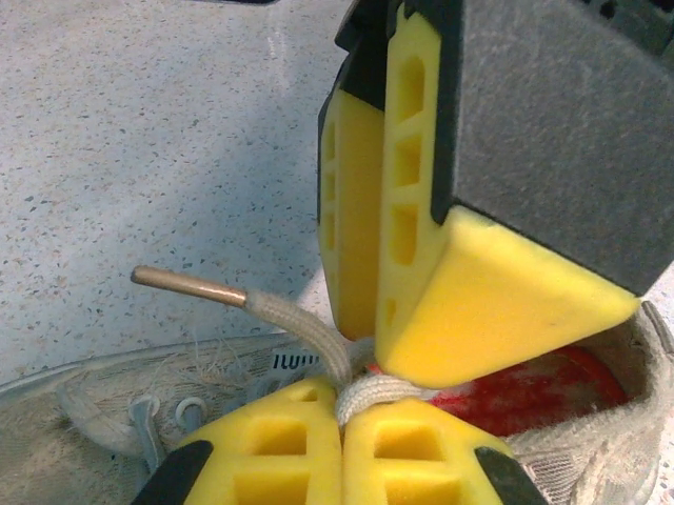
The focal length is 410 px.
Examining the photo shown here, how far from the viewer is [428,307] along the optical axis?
62 millimetres

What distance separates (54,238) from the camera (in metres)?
0.214

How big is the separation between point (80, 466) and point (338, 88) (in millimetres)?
132

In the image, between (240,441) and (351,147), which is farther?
(351,147)

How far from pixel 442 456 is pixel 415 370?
0.051 feet

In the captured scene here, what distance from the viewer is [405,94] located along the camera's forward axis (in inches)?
2.70

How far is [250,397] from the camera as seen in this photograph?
0.412ft

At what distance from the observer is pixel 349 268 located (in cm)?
10.3

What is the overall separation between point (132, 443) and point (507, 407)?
11.2cm

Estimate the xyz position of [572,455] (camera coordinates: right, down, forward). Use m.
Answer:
(0.059, 0.051, 0.102)

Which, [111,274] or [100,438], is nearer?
[100,438]

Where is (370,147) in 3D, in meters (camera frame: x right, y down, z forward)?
(0.008, -0.027, 0.105)

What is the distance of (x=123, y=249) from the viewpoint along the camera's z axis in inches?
8.36

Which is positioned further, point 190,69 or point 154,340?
point 190,69

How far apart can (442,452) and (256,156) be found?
9.07 inches

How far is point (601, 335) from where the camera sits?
0.397ft

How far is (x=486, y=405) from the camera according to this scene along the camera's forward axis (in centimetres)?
12.9
